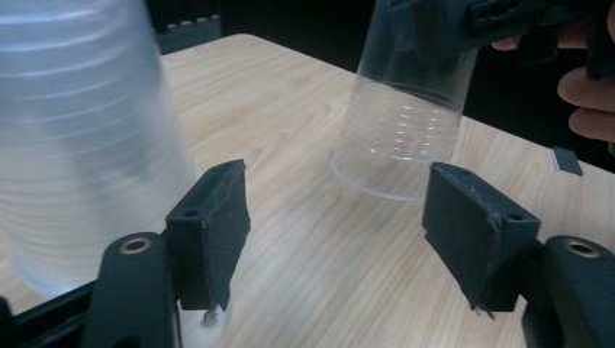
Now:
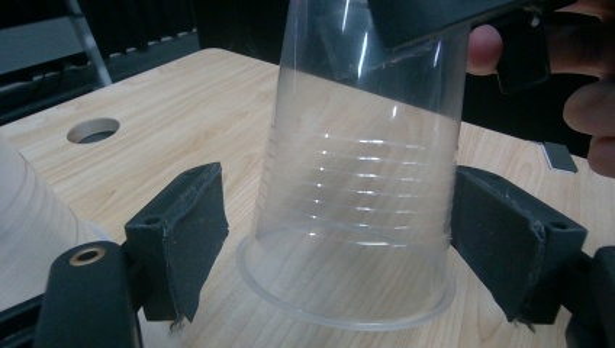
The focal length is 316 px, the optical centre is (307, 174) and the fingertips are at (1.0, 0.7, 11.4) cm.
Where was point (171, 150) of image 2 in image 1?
[211, 122]
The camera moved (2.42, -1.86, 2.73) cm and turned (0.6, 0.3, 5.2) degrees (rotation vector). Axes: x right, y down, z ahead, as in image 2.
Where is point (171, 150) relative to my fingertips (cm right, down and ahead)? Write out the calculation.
Same point in image 1: (211, 122)
Lens distortion: small
Without the rotation = (211, 122) rotated by (-0.6, -0.3, -5.2) degrees = (205, 134)
Disparity in x = 205 - 171 = 34 px
Pixels from centre = 205 - 307 = -102 px
Depth = (focal length * move right - pixels from centre * move ahead) / disparity = (316 * 2.42 - (-102) * 2.73) / 34 = (764.72 - (-278.46)) / 34 = 1043.18 / 34 = 30.7 cm
Right of the camera = (x - centre x) * depth / focal length = (171 - 307) * 30.7 / 316 = -13.2 cm
Down from the camera = (y - centre y) * depth / focal length = (150 - 174) * 30.7 / 316 = -2.3 cm
From the fingertips = (right, down, depth) - fingertips = (-13.2, -2.3, 30.7) - (1.0, 0.7, 11.4) = (-14.2, -3.0, 19.3) cm
Between the fingers? no
